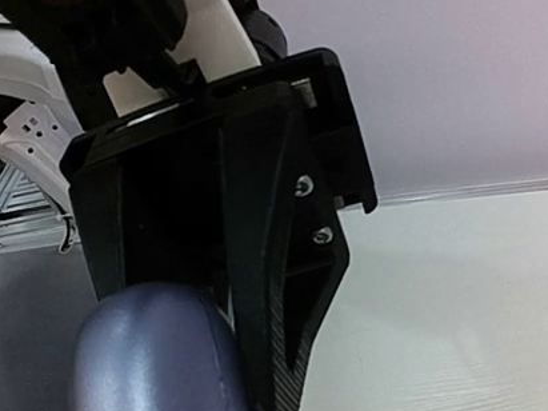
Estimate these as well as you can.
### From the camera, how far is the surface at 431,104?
~56.9 cm

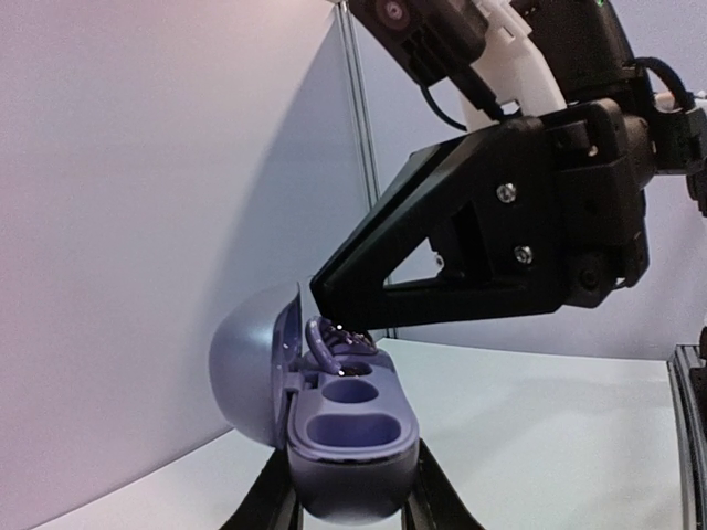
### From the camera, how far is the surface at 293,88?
~76.6 cm

